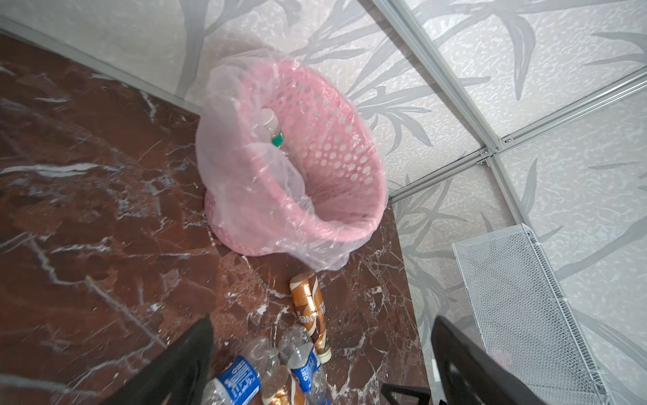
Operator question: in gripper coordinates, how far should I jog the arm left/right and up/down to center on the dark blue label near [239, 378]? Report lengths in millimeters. 116 millimeters left, then 269 millimeters down
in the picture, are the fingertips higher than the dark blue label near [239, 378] Yes
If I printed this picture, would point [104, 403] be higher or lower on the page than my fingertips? Lower
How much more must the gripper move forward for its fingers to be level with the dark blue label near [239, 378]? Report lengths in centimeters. About 12.5 centimeters
